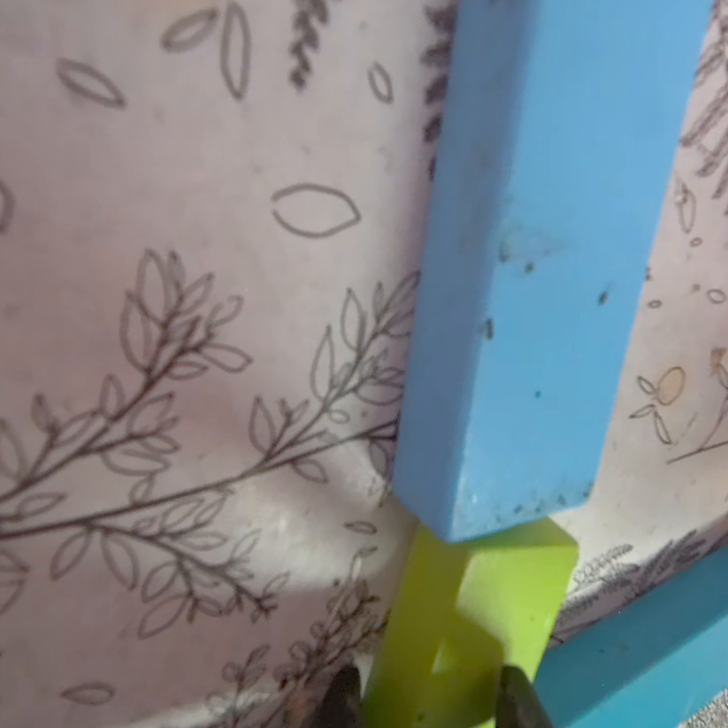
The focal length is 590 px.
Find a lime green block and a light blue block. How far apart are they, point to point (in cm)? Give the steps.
Lime green block: pixel (473, 600), depth ≈ 8.3 cm
Light blue block: pixel (566, 169), depth ≈ 6.7 cm
Difference across the image ≈ 5.3 cm
Depth difference = 8.3 - 6.7 = 1.6 cm
Straight-line distance = √(difference across the image² + depth difference²) = √(5.3² + 1.6²) = 5.5 cm
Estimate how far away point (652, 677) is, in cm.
12.2
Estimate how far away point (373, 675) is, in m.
0.09
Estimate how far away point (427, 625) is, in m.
0.08
